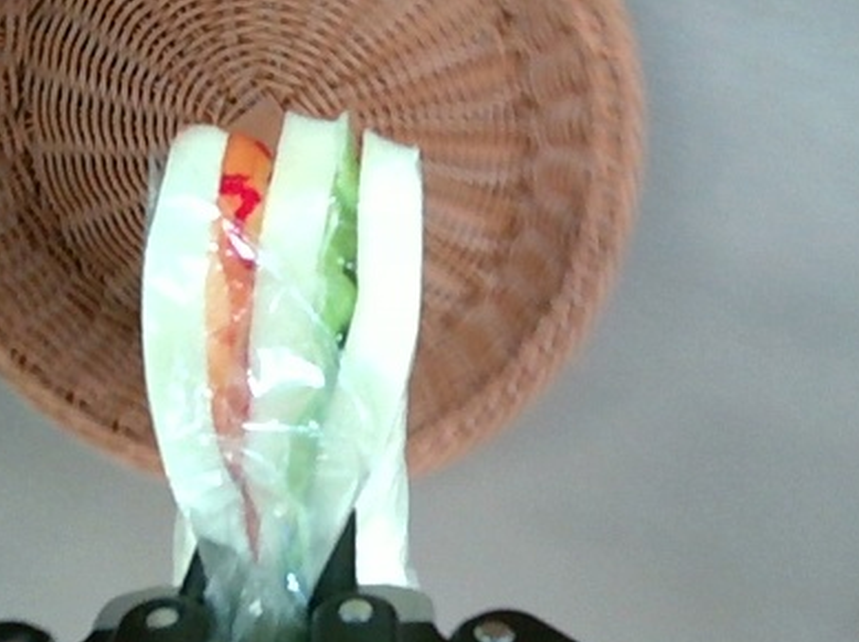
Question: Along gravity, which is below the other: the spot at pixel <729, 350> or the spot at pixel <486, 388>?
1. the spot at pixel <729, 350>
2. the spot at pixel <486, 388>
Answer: 1. the spot at pixel <729, 350>

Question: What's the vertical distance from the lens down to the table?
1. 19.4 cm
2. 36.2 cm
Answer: 2. 36.2 cm

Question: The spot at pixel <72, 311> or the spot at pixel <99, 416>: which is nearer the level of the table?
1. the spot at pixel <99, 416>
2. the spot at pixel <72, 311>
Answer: 2. the spot at pixel <72, 311>

